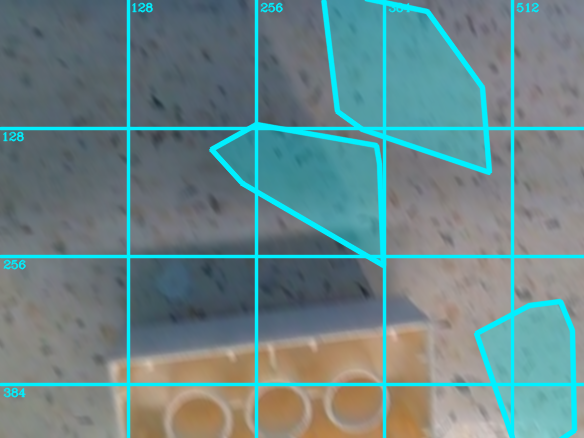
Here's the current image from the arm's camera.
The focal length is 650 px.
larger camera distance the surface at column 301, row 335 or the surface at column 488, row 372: The surface at column 488, row 372.
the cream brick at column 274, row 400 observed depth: 5.1 inches.
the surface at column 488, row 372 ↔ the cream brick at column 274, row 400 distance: 2.2 inches.
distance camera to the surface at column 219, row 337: 5.1 inches.
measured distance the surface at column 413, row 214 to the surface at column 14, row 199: 3.5 inches.
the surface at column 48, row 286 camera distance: 5.6 inches.
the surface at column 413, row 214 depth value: 5.8 inches.
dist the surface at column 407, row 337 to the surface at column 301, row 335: 0.8 inches.
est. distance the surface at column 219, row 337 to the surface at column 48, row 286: 1.6 inches.
